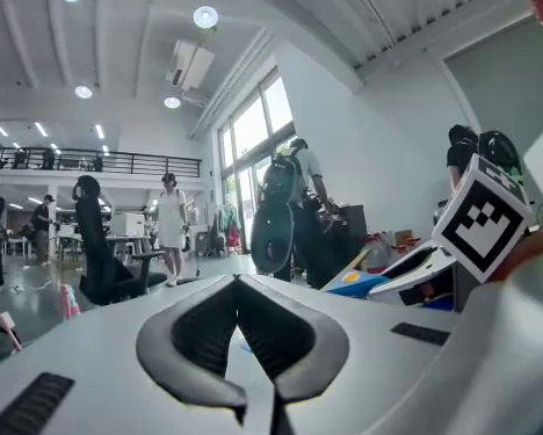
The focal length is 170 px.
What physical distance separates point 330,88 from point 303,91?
58.4cm

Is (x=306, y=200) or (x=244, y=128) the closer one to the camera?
(x=306, y=200)

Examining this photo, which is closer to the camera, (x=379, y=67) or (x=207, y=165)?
(x=379, y=67)

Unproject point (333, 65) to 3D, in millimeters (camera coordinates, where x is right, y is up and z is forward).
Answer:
(821, 1723, 1621)

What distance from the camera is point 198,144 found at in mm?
6339

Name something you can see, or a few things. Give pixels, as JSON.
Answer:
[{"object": "squeegee", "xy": [364, 281]}]

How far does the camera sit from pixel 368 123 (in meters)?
2.175

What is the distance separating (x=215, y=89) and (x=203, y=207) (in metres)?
4.295

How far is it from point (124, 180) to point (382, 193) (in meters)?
6.572

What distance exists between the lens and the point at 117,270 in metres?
0.959

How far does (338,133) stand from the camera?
252.8 cm

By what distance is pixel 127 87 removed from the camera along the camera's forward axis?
3.832m

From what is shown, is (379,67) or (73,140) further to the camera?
(73,140)

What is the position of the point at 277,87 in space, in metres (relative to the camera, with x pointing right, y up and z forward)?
(0.288, 3.231, 3.765)

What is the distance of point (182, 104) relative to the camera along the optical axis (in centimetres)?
546.2

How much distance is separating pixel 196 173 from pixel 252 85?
3.841 meters

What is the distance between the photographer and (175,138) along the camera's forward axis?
5667mm

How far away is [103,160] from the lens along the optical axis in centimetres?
413.5
